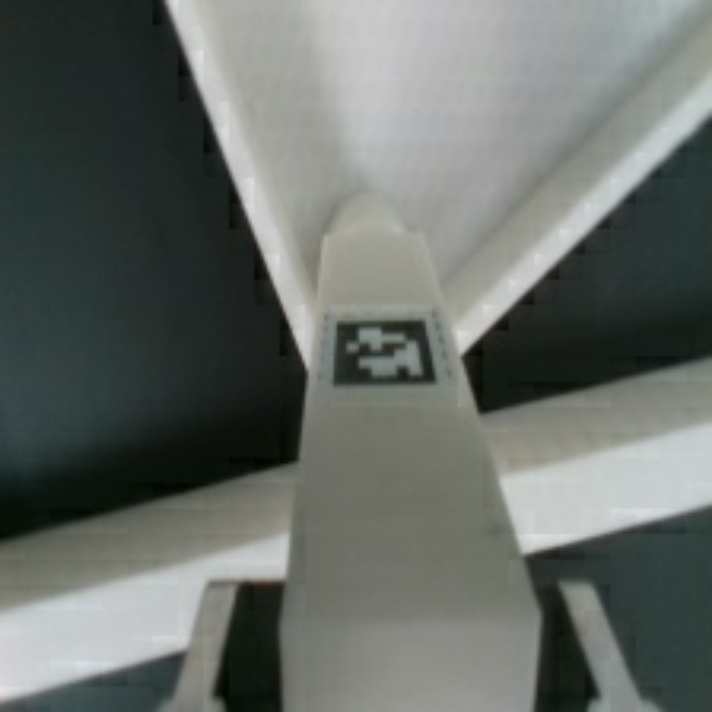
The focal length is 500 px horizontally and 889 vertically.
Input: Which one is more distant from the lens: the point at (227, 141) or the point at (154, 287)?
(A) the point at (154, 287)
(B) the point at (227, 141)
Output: A
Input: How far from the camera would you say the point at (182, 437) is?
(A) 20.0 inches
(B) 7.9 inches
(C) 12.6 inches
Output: B
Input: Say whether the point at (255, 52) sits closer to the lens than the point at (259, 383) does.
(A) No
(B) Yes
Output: B
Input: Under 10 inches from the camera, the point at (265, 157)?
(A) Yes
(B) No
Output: A
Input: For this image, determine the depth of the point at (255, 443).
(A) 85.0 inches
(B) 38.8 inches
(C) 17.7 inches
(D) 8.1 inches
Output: D
